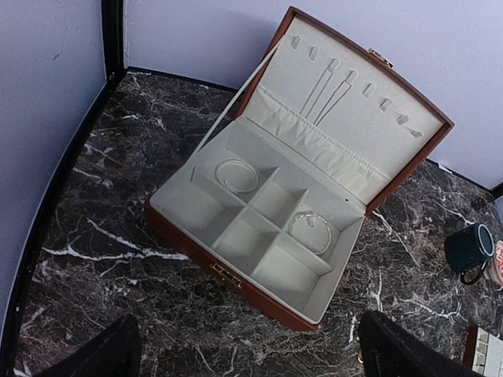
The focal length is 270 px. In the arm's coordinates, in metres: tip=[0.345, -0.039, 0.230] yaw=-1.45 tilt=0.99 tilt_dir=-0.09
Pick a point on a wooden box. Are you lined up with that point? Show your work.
Wooden box: at (332, 172)
Where the gripper would land if lowered straight down: (193, 334)
Error right in the picture ≈ 0.165 m
Error up in the picture ≈ 0.200 m
Picture right, in the arm's axes = (cos(yaw), sin(yaw)) = (cos(-1.45), sin(-1.45)) = (0.121, -0.993)
Picture up, in the arm's axes = (-sin(yaw), cos(yaw)) = (0.993, 0.121)
Move = error right * picture right + error up * picture up = 0.165 * (0.121, -0.993) + 0.200 * (0.993, 0.121) = (0.219, -0.140) m
New position = tip + move = (0.345, -0.039) + (0.219, -0.140) = (0.564, -0.179) m
Distance to move = sqrt(0.219^2 + (-0.140)^2) = 0.260 m
Lined up (within 0.02 m)? 0.260 >= 0.02, so no
